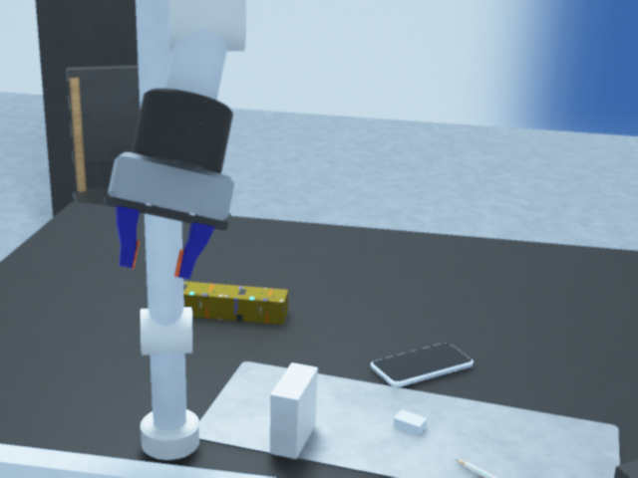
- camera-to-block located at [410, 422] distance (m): 1.18
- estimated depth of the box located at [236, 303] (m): 1.45
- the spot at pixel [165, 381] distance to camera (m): 1.08
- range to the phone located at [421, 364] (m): 1.33
